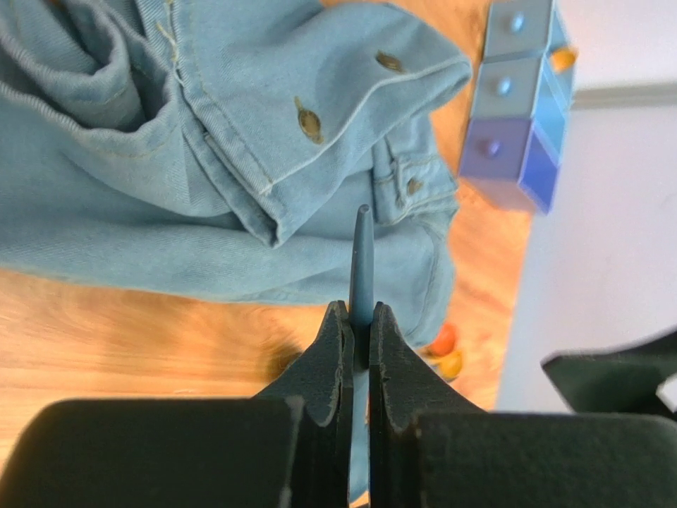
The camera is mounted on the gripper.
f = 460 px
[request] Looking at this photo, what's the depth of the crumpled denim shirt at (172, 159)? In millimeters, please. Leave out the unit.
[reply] 188
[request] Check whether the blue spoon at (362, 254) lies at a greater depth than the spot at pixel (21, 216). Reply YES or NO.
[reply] NO.
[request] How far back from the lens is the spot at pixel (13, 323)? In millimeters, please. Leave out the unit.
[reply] 210
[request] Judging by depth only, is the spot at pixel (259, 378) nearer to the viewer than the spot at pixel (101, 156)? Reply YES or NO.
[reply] NO.
